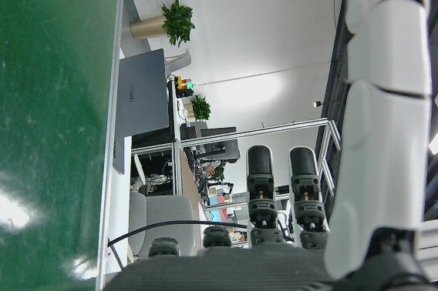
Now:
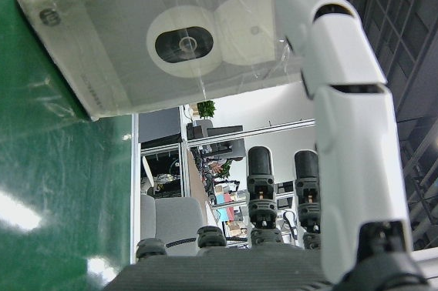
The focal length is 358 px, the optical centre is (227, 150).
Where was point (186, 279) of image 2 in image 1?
on the gripper
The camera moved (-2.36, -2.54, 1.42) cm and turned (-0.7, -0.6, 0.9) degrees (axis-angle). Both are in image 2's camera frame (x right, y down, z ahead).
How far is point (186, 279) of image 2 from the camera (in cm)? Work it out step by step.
Same point in image 1: it moves with the camera, so can't triangulate
Estimated depth ≈ 12.1 cm
